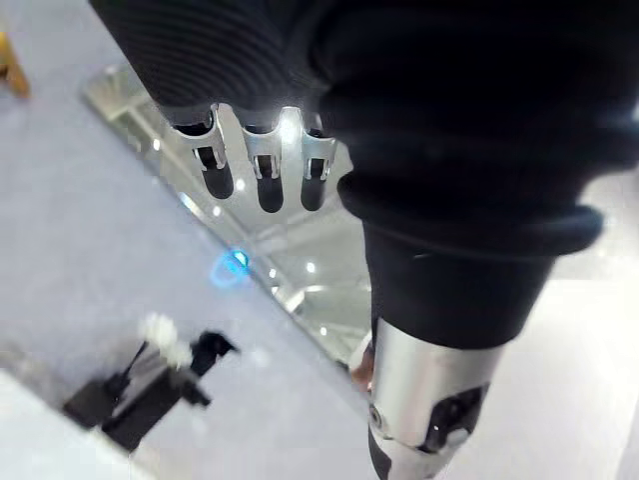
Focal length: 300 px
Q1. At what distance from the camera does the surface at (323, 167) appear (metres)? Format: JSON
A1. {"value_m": 0.165}

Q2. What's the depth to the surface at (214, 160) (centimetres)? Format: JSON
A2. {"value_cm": 15.8}

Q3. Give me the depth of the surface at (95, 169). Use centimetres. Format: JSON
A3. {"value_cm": 40.6}

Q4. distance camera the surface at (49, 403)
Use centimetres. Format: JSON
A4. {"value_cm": 34.2}

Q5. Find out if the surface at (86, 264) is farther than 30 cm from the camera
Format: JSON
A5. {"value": true}

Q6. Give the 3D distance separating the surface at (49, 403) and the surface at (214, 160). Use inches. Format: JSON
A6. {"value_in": 15.3}

